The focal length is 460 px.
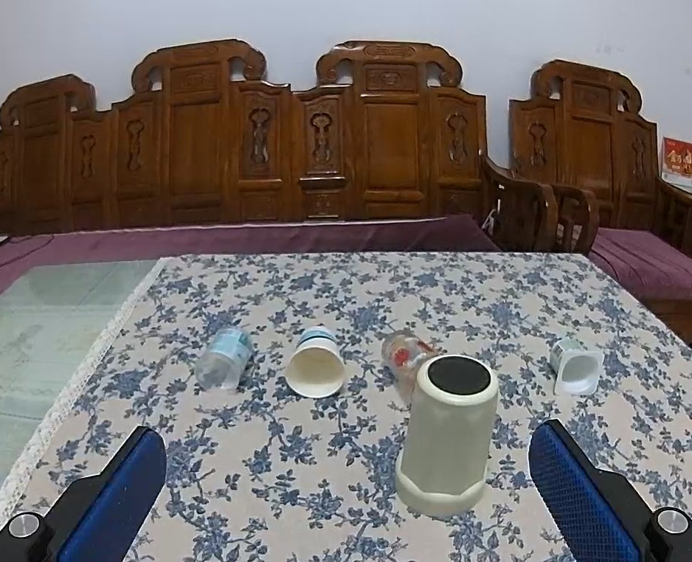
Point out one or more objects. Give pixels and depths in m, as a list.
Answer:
- tablecloth (276, 536): 0.356 m
- pale cup (449, 436): 0.342 m

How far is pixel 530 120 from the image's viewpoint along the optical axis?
1.554 metres

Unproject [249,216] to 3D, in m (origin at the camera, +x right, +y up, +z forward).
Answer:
(-0.347, 0.234, 1.606)

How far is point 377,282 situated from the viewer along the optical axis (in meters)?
0.851

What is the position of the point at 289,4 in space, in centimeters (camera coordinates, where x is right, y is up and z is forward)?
(-20.7, 101.4, 143.4)

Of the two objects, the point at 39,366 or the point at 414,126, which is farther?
the point at 414,126

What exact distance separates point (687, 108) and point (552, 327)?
1.677 meters

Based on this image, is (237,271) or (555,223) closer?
(237,271)

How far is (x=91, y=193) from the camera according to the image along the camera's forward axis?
62.05 inches

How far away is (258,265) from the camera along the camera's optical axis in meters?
0.924

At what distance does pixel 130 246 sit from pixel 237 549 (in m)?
1.264

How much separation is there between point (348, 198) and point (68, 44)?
135.6 cm

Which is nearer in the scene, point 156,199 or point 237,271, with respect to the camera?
point 237,271

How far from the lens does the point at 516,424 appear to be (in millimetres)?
488

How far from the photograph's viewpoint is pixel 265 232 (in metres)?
1.468

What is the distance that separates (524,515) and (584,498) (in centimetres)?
35.7

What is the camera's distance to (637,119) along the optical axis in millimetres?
1525

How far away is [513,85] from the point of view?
154.5 cm
